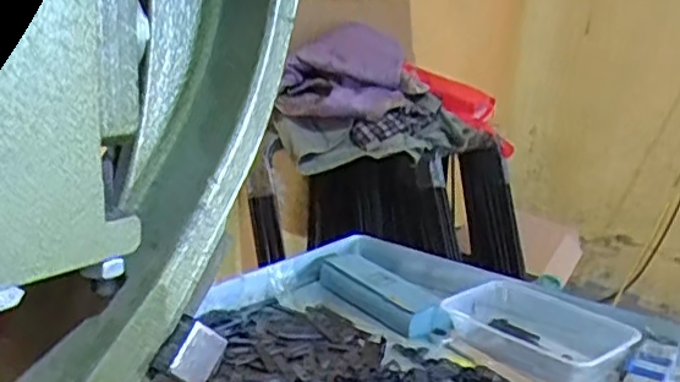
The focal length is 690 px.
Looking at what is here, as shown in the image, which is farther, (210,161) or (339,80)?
(339,80)

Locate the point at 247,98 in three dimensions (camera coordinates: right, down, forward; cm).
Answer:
(-3.3, -3.3, 24.7)

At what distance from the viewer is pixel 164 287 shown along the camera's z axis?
23.0 cm

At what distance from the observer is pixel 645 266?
2538 mm

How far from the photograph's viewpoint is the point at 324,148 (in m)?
1.562

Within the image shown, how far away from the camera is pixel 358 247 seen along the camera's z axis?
0.831m

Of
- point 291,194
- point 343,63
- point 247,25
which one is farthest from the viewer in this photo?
point 291,194

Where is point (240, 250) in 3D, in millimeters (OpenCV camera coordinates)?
(-236, 141, 1634)

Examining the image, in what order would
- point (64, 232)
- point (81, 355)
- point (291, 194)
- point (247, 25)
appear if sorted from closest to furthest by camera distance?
point (64, 232) < point (81, 355) < point (247, 25) < point (291, 194)

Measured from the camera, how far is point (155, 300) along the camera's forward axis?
0.230 metres

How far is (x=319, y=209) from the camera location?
1.796 metres

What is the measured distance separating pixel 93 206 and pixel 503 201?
1644 mm

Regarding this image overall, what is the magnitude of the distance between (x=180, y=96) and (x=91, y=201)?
0.067 meters

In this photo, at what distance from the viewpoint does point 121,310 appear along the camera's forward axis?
0.757ft

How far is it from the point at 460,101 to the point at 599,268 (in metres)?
1.421

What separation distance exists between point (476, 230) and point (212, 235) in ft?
5.926

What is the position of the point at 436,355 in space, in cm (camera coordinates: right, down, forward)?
(8.9, 15.3, 64.3)

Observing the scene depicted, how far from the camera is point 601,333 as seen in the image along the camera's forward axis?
66.1 cm

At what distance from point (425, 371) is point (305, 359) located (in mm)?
105

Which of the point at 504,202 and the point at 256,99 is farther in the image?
the point at 504,202

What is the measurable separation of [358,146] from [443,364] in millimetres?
969

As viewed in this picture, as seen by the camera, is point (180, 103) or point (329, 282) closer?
point (180, 103)

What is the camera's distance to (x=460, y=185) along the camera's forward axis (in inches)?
74.12
